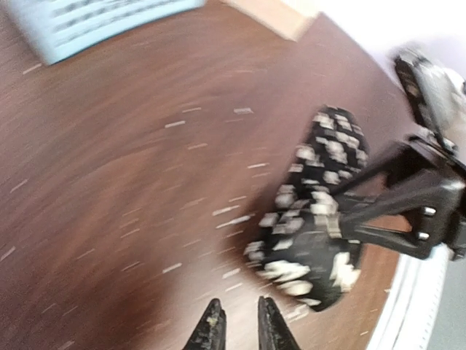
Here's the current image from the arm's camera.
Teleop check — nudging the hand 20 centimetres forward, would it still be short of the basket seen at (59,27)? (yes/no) no
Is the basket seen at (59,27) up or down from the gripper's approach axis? up
